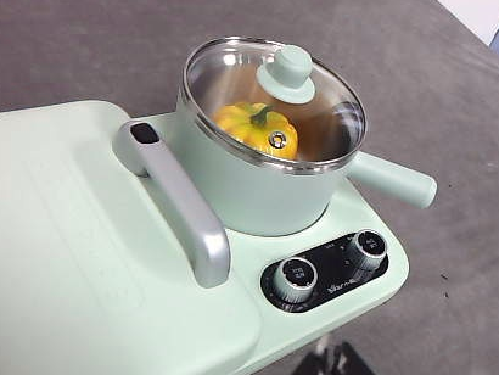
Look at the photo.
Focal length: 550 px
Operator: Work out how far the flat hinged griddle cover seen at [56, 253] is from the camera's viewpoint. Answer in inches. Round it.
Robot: 14 inches.
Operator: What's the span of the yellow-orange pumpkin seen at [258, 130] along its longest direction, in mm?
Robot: 67 millimetres.
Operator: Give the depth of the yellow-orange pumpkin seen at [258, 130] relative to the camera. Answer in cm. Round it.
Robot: 42 centimetres.
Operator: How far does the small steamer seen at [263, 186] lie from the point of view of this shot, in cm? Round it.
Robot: 43 centimetres.
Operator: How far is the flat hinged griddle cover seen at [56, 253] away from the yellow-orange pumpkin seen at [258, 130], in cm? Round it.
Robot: 17 centimetres.
